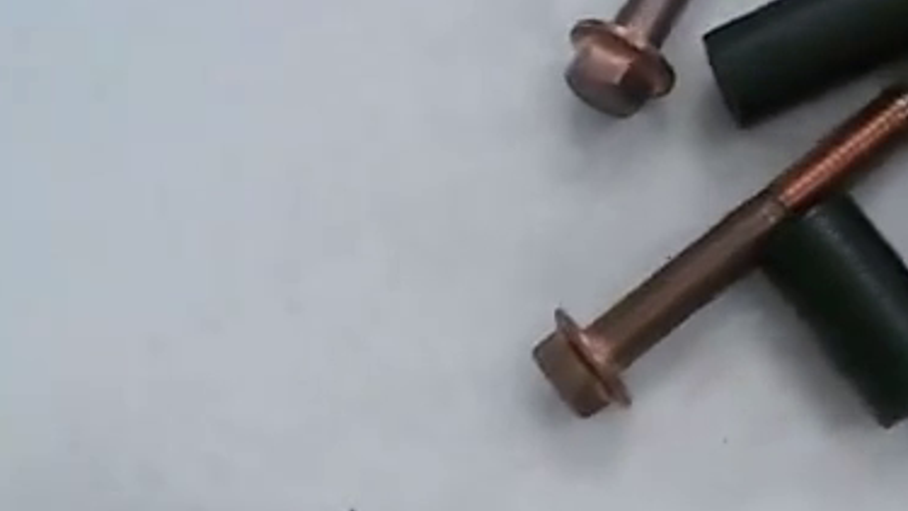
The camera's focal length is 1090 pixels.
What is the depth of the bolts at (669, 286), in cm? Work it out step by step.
Physical size ≈ 7.1 cm
Opposite edges: (557, 391), (862, 107)
Size in the image = sqrt((862 - 557)^2 + (391 - 107)^2) = 417 px
Depth = focal length * physical size / size in the image = 1090 * 7.1 / 417 = 18.6 cm
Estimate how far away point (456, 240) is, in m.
0.218
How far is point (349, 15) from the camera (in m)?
0.236
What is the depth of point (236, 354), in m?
0.235
